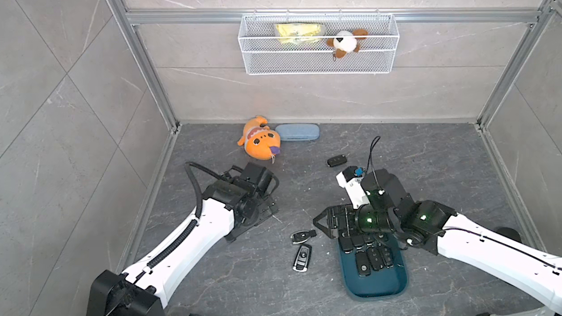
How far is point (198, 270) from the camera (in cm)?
88.4
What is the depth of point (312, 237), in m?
0.935
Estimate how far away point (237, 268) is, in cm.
88.7
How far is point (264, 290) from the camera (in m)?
0.846
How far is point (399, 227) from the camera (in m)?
0.582
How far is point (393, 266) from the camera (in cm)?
87.3
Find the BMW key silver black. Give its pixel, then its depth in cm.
(303, 255), 88.6 cm
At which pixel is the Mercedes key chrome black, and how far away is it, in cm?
(300, 236), 92.8 cm
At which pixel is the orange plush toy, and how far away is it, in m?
(261, 142), 1.062 m
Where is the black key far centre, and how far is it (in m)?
(339, 160), 1.105 m
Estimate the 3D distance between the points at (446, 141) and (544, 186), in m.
0.325
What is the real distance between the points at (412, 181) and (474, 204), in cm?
19.8
